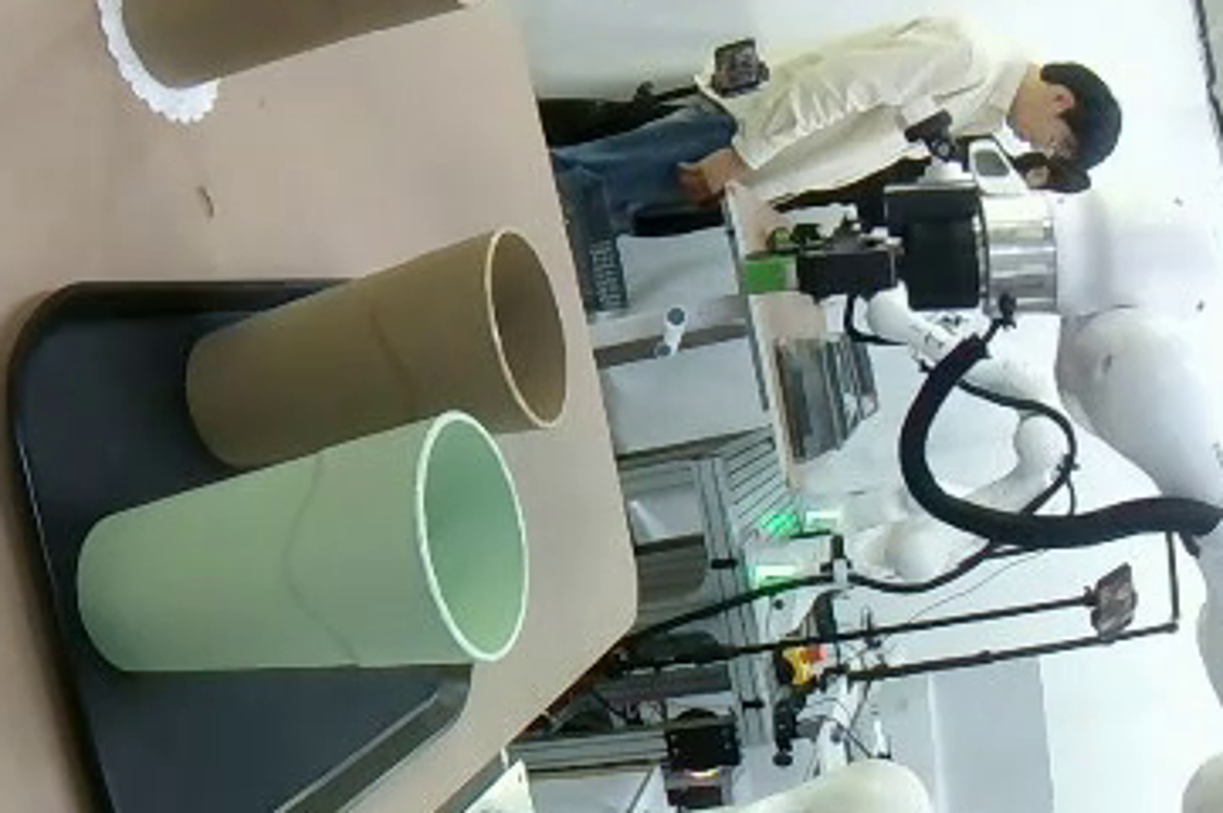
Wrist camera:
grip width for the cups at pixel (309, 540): 2.8 in
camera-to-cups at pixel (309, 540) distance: 15.9 in
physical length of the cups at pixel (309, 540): 6.7 in
